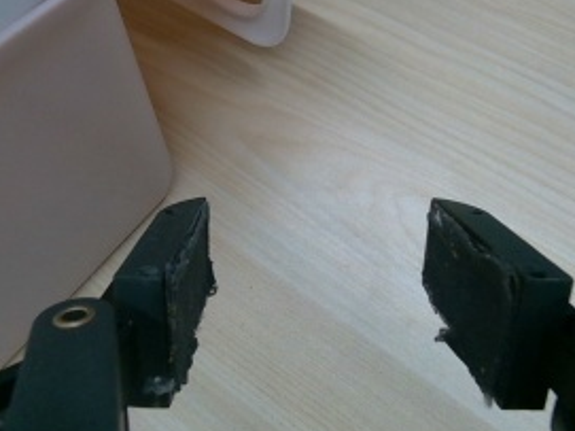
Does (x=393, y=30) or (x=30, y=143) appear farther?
(x=393, y=30)

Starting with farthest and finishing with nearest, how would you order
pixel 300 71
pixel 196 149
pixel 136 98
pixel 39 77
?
pixel 300 71 > pixel 196 149 > pixel 136 98 > pixel 39 77

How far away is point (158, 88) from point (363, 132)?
119 millimetres

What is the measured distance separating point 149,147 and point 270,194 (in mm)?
67

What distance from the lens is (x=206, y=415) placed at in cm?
19.0

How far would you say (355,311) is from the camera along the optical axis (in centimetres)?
20.9

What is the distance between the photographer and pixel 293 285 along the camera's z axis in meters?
0.213

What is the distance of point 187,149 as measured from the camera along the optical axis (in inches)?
9.58

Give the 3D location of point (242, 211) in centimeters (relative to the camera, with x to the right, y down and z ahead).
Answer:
(-2.2, -0.2, 22.9)

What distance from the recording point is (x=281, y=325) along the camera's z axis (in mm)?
205

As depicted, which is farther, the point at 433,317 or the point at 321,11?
the point at 321,11

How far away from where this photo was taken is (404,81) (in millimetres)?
265

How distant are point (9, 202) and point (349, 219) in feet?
0.477

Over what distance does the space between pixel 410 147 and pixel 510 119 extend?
0.197ft

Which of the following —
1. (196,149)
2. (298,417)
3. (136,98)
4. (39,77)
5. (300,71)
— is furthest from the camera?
(300,71)

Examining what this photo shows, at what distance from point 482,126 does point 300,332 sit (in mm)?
150

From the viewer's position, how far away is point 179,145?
0.244m

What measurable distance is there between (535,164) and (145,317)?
23.3 cm

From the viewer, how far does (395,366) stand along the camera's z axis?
0.199m

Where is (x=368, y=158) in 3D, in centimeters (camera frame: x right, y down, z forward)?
(4.2, -3.0, 24.2)

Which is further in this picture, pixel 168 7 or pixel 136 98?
pixel 168 7

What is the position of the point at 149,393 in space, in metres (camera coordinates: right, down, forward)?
(-0.023, 0.029, 0.075)

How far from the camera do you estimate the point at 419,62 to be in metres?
0.271
